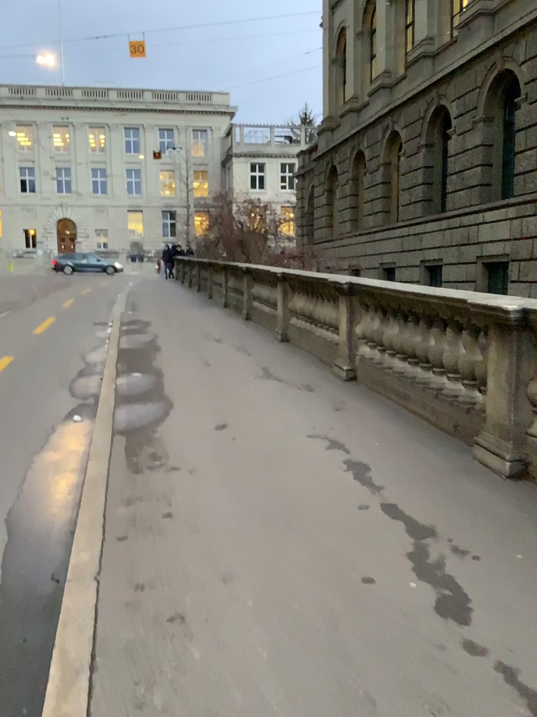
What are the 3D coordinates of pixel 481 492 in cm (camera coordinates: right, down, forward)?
(123, 78, 404)

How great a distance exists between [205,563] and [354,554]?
2.37 feet

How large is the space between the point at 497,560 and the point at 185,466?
222 cm

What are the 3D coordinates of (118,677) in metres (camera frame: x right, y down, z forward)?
(-0.53, 1.13, 2.44)

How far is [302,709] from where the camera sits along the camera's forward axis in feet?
7.43

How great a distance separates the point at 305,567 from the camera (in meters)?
3.24

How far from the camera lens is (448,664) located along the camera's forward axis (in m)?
2.47

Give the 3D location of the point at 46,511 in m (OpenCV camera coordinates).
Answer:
(-1.35, 0.94, 4.18)

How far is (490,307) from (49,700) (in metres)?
3.37

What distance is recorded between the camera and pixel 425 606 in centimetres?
285

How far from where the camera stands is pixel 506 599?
113 inches

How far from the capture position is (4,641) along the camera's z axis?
2812 millimetres

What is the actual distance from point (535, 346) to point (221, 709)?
2.78m

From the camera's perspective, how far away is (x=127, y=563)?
131 inches

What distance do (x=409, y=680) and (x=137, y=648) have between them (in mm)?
1010

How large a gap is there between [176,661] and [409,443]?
287 centimetres

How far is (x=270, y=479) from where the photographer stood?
4417mm

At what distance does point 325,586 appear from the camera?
3.06 m
